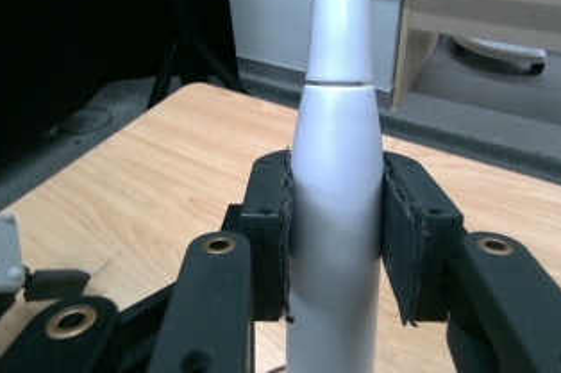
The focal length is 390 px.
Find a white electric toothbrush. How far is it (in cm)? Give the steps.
Location: (338, 159)
Endpoints: (291, 158), (381, 159)
Apparent size = √((381 − 291)² + (159 − 158)²) = 90 px
Physical size ≈ 2.1 cm
Distance = focal length × physical size / apparent size = 390 × 2.1 / 90 = 9.1 cm
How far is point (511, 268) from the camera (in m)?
0.063
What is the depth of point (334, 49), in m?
0.085
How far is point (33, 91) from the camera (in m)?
1.283
